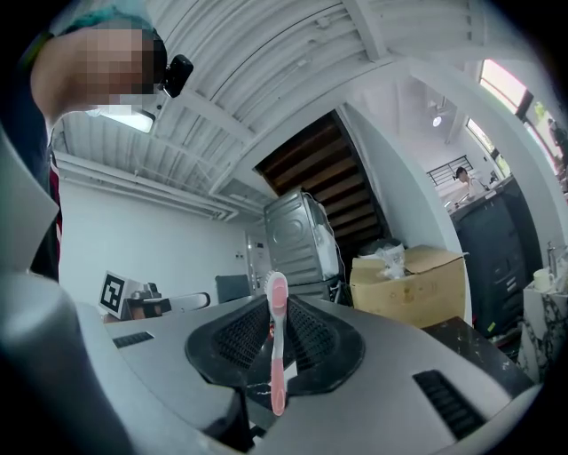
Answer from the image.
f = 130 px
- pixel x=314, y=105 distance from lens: 1.03 metres
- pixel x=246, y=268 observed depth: 2.59 metres
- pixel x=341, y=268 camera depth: 1.12 metres
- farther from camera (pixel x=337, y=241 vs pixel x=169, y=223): pixel x=337, y=241
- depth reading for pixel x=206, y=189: 2.11 metres
